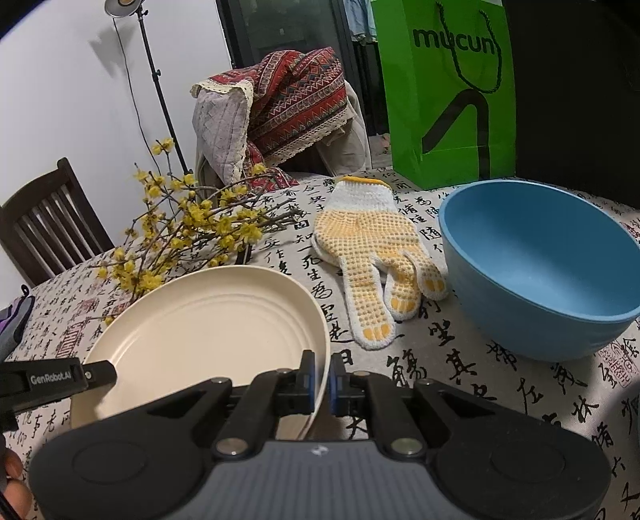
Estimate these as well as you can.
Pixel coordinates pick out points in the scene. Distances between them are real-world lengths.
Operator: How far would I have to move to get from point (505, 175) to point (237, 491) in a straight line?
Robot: About 491 mm.
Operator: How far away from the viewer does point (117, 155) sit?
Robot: About 1097 mm.
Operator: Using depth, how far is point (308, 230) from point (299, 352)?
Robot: About 186 mm.
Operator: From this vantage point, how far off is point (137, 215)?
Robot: About 1261 mm.
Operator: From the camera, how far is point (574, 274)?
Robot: About 174 mm.
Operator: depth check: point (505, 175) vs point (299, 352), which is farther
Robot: Point (505, 175).
